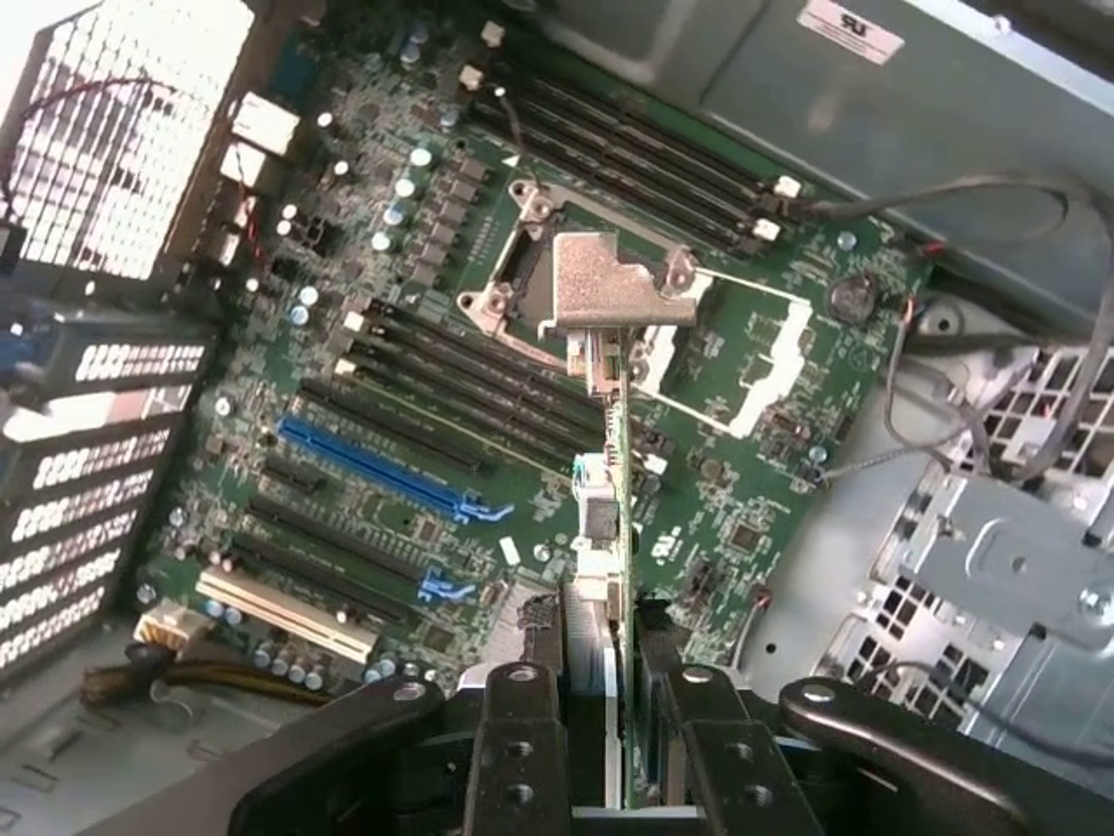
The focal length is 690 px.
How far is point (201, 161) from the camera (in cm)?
27.1
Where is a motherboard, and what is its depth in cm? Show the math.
Pixel: (389, 483)
Endpoints: (233, 298), (822, 485)
Apparent span = sqrt((822 - 233)^2 + (485 - 298)^2) = 618 px
True span ≈ 28.7 cm
Depth = focal length * true span / apparent span = 690 * 28.7 / 618 = 32.0 cm
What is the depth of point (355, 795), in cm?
9.2
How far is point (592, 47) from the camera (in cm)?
30.1
